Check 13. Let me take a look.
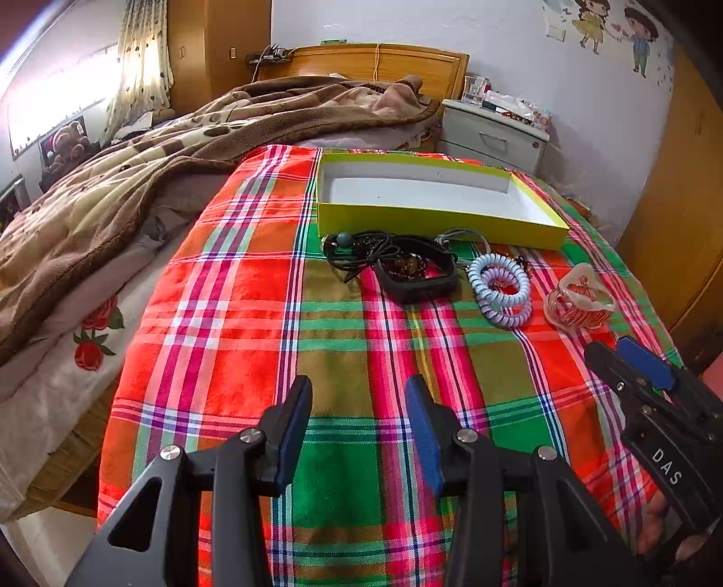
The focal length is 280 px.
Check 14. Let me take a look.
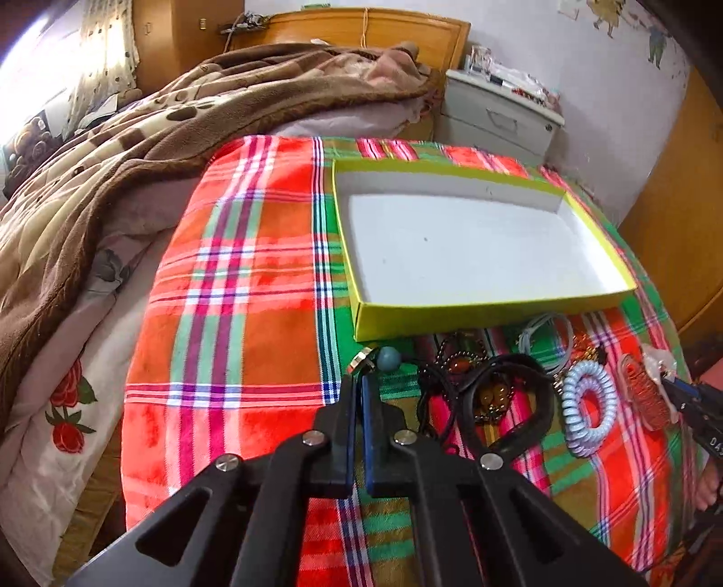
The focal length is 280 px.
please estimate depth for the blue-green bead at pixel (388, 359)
The camera is 137 millimetres from the blue-green bead at pixel (388, 359).

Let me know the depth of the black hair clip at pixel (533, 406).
It's 137 millimetres away.

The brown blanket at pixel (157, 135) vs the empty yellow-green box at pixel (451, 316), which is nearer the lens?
The empty yellow-green box, I think.

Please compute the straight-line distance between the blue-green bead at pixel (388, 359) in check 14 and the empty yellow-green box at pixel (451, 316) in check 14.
I'd say 40 millimetres.

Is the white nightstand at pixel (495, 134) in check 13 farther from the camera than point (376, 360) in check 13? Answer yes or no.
Yes.

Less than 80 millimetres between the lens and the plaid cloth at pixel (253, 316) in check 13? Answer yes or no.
No.

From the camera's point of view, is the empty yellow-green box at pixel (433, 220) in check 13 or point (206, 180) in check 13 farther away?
Point (206, 180) in check 13, it's more distant.

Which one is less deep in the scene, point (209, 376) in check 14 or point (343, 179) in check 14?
The closer one is point (209, 376) in check 14.

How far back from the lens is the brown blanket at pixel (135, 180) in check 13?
The camera is 426 millimetres from the brown blanket at pixel (135, 180) in check 13.

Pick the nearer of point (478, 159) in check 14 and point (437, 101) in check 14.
Point (478, 159) in check 14 is closer.

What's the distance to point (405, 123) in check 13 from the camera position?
664 millimetres, roughly.

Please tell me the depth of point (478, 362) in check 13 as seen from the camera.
165 millimetres, roughly.

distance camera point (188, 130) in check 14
300 millimetres.

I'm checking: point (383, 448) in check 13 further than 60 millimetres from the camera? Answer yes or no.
Yes.

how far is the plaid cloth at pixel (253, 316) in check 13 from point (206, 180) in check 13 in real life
Just about 390 millimetres.

